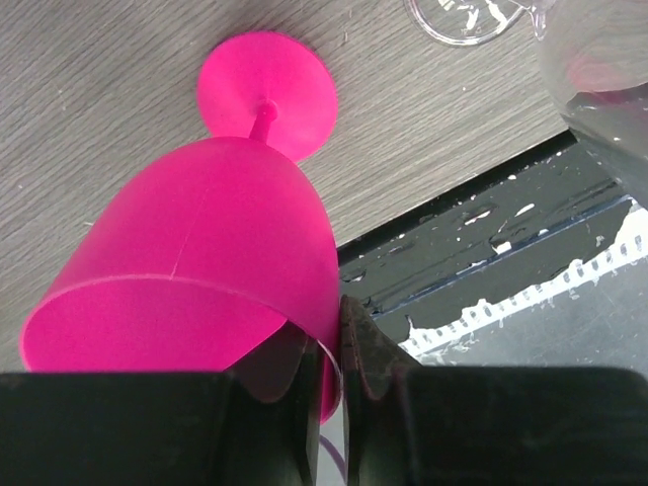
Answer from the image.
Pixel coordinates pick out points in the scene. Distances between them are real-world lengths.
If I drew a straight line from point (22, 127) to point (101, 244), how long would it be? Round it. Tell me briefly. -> Best guess: 0.19 meters.
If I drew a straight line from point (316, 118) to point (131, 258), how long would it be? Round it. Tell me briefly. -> Best guess: 0.16 meters.
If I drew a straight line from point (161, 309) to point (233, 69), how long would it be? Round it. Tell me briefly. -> Best guess: 0.13 meters.
